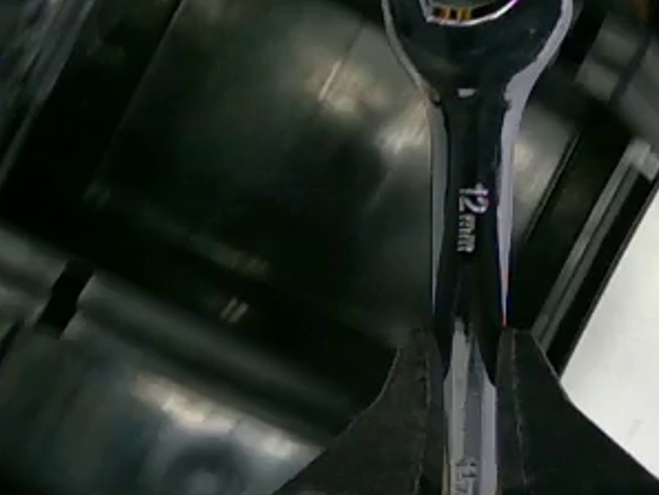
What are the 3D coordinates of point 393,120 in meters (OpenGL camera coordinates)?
(0.022, 0.044, -0.300)

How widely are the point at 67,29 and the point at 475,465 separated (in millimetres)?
150

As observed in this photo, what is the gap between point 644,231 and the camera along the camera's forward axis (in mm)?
306

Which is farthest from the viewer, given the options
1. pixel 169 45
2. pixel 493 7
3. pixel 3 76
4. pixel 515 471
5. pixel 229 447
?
pixel 229 447

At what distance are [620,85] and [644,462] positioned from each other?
161 mm

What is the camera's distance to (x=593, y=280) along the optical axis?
0.271 meters

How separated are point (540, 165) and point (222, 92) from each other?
0.111 meters

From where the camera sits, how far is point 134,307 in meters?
0.233

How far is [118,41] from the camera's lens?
257 millimetres

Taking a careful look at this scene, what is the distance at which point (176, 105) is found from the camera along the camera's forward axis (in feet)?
0.986

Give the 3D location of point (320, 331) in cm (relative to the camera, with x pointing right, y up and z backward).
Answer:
(-0.2, -2.8, -29.9)

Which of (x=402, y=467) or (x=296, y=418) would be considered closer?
(x=402, y=467)

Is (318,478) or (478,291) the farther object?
(478,291)

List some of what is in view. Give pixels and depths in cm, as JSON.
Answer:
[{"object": "silver wrench", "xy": [473, 96], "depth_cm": 11.9}]

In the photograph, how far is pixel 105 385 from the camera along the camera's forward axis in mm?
316

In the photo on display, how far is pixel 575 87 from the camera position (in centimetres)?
22.5

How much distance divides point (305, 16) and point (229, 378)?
0.418ft

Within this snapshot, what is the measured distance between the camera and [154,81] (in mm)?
299
